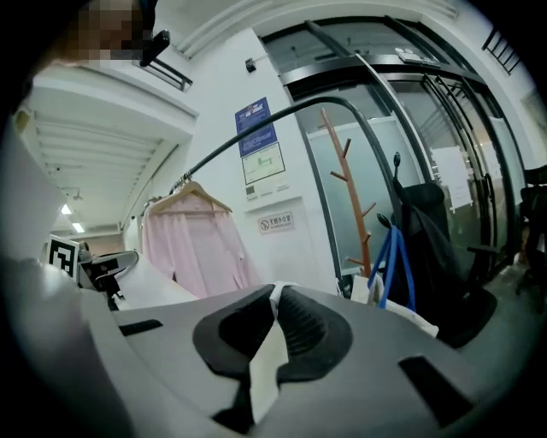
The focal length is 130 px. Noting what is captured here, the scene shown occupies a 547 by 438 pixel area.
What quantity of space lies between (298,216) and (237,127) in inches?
33.74

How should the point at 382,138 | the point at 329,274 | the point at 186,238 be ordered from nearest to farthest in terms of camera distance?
the point at 186,238 → the point at 329,274 → the point at 382,138

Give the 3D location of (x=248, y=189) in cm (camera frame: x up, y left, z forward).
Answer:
(21.7, 19.9, 86.8)

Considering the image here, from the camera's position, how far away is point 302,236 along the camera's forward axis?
77.4 centimetres

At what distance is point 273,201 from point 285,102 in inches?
28.94

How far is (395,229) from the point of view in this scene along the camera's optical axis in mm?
240

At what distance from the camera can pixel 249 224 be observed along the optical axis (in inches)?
36.06

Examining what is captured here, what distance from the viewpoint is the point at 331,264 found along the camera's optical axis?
71.3 centimetres

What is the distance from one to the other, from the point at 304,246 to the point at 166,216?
71.8cm

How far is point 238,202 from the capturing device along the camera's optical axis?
0.907 m

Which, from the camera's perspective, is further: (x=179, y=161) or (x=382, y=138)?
(x=179, y=161)

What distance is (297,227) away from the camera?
2.575ft

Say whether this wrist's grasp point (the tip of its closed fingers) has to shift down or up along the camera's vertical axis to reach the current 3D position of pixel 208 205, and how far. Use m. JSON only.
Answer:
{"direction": "up", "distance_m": 0.131}

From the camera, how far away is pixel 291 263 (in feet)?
2.664

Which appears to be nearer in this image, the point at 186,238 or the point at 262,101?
the point at 186,238

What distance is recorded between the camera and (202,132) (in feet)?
3.532

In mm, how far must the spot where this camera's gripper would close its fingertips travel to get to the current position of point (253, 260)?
865

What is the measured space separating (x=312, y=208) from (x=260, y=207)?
0.337m

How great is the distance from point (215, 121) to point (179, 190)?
98.2 centimetres

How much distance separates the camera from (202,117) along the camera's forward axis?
108.1cm

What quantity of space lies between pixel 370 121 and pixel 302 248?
49.73 inches

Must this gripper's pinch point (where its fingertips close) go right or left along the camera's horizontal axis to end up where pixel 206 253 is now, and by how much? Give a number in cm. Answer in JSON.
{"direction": "left", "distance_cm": 30.6}

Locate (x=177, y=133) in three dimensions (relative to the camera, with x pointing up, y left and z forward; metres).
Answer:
(0.939, 1.066, 1.020)

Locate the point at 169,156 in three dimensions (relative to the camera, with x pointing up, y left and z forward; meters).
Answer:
(0.875, 1.470, 1.364)

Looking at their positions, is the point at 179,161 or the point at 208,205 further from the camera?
the point at 179,161

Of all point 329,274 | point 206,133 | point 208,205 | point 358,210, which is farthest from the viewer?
point 206,133

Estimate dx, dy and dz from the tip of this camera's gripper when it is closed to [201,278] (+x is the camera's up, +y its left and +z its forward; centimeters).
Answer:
(-18.1, 30.1, 35.0)
